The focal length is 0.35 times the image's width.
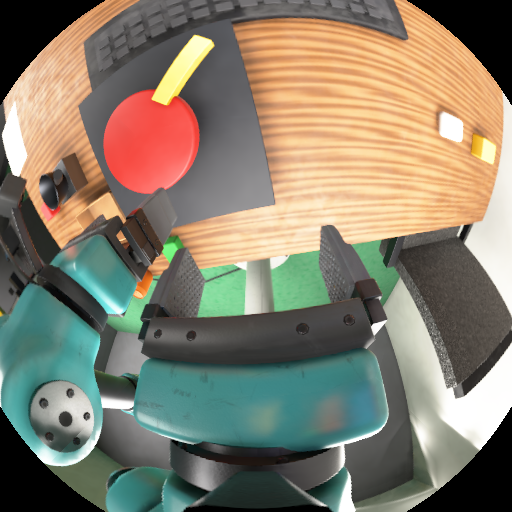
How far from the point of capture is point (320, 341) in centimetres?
5.3

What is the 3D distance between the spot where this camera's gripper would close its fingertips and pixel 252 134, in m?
0.19

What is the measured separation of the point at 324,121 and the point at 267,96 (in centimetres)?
11.2

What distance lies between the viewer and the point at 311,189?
0.34 metres

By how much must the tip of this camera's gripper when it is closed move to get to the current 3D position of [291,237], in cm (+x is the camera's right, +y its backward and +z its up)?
(8.6, -29.6, 4.5)

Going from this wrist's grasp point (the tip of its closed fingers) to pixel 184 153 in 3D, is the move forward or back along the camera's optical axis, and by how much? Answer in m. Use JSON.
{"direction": "forward", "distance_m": 0.051}

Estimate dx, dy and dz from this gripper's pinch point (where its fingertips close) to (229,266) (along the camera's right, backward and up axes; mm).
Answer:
(-238, -1462, -94)

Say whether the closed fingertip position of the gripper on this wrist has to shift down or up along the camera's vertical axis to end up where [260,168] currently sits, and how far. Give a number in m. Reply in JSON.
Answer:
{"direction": "up", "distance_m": 0.134}

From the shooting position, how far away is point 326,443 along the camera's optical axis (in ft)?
0.09

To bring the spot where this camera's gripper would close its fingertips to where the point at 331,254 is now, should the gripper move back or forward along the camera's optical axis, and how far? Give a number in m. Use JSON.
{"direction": "back", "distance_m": 0.034}

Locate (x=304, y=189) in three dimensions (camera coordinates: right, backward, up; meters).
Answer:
(0.100, -0.343, 0.137)

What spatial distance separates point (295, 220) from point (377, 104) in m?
0.33

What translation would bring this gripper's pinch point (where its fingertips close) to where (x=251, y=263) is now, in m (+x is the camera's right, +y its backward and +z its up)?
(-0.029, -1.032, -0.049)

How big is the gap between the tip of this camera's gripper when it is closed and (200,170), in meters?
0.20

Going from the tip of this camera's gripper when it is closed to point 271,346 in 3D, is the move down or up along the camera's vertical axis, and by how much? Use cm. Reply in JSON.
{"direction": "down", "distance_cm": 3.1}

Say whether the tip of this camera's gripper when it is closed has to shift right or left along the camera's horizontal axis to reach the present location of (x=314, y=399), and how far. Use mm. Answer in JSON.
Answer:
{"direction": "right", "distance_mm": 17}

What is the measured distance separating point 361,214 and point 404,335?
2402 millimetres

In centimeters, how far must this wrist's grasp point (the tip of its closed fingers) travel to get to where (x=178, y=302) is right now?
6.3

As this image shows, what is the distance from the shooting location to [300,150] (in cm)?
28.8

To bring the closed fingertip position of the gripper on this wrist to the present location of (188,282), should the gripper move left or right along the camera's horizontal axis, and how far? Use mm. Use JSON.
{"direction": "left", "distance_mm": 47}
